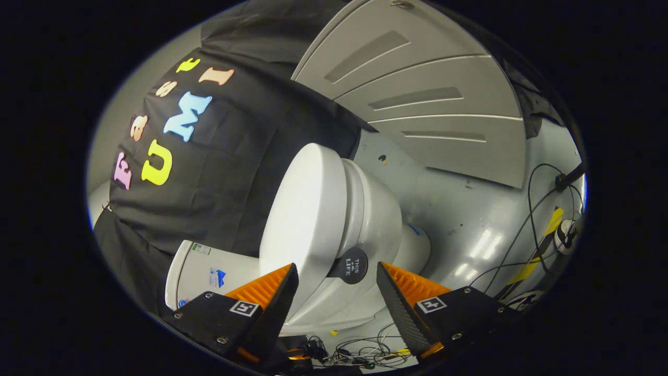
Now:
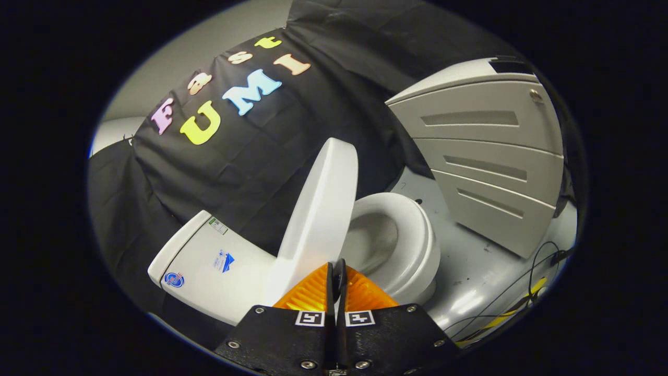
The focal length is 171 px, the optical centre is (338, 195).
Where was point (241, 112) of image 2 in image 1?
[185, 138]
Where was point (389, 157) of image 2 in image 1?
[342, 126]
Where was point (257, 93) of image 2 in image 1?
[192, 115]
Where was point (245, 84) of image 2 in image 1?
[179, 111]
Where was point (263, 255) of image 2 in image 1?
[250, 262]
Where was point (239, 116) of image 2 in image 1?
[185, 142]
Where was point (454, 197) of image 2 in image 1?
[405, 142]
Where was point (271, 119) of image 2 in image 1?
[214, 133]
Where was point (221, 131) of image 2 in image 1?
[175, 163]
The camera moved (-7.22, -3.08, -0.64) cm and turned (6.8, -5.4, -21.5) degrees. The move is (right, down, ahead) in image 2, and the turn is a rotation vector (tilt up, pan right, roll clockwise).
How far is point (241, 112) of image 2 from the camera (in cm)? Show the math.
Same point in image 1: (185, 138)
Lens distortion: too large to triangulate
Estimated depth ≈ 84.3 cm
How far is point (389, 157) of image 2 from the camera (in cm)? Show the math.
Same point in image 1: (342, 126)
Lens distortion: too large to triangulate
Estimated depth ≈ 106.6 cm
